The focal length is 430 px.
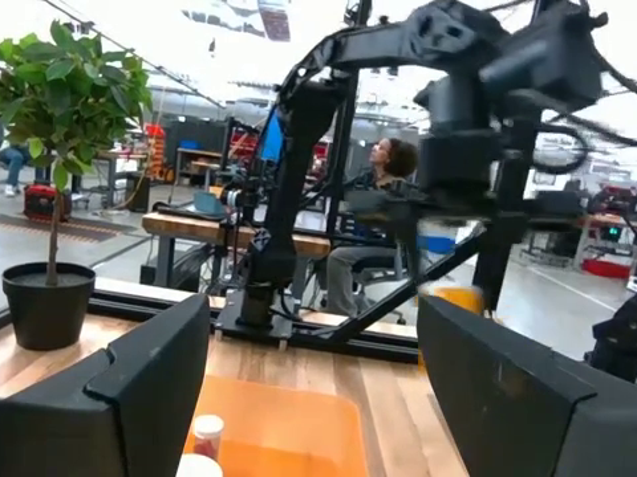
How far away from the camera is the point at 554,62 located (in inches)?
13.84

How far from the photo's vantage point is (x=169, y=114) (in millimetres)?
5047

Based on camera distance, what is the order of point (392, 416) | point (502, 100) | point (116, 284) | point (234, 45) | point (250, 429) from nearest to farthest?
point (502, 100)
point (250, 429)
point (392, 416)
point (116, 284)
point (234, 45)

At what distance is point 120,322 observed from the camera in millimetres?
703

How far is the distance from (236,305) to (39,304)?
34.4 centimetres

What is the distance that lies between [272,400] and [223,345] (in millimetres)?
255

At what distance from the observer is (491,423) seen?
0.079 metres

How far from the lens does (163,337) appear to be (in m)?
0.077

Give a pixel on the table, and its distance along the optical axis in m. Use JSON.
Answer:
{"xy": [307, 366], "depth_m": 0.668}

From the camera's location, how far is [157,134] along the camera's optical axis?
16.482ft

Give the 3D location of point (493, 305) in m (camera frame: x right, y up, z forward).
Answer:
(0.283, -0.110, 0.724)

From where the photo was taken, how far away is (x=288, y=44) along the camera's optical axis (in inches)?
194.62

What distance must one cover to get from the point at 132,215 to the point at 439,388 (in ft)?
19.838

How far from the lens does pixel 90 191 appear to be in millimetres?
5391

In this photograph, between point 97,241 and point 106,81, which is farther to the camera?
point 97,241

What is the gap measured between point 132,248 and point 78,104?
12.891 ft

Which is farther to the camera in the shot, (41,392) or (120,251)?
(120,251)

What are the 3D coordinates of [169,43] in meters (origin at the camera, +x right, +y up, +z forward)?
(-1.743, 2.281, 4.871)
